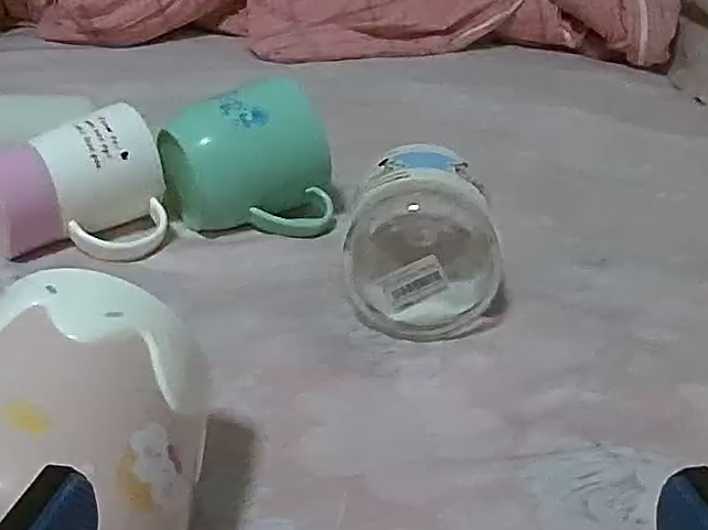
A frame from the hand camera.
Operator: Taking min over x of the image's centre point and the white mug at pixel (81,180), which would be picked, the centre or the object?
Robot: the object
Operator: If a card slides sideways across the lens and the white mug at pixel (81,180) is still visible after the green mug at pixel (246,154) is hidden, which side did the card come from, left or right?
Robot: right
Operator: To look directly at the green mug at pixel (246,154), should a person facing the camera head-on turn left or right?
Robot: right
